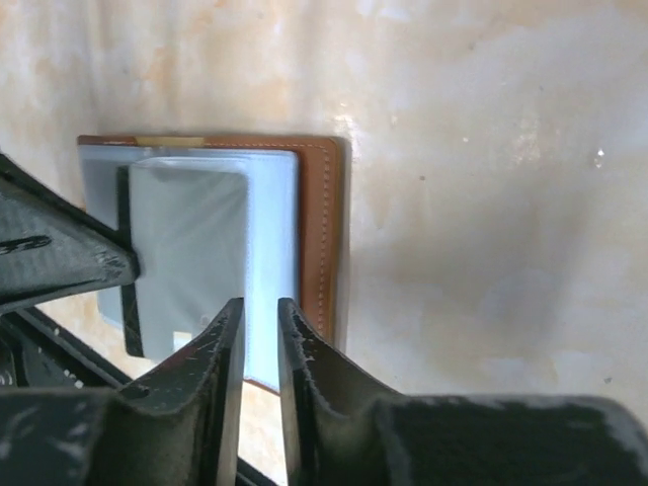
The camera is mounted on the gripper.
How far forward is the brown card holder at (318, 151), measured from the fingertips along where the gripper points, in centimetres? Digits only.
3.7
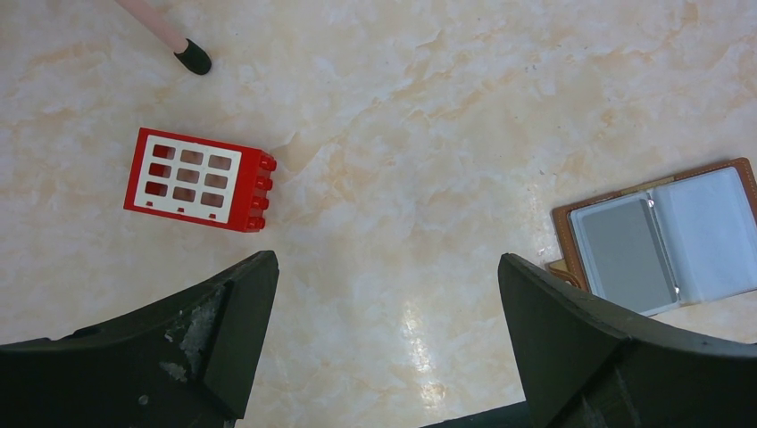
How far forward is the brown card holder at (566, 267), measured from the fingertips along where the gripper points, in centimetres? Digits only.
8.6
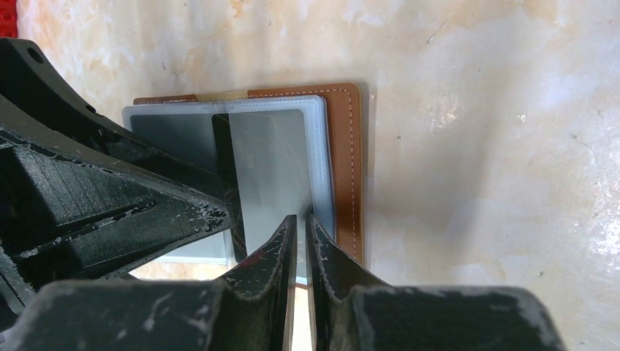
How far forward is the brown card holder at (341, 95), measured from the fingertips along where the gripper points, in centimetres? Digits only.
3.0
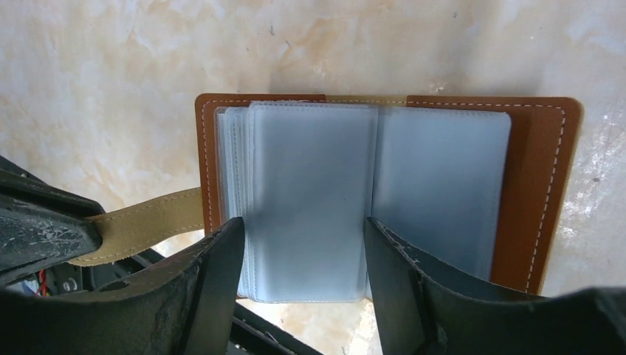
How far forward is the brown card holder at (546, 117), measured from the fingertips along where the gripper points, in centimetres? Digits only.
0.9
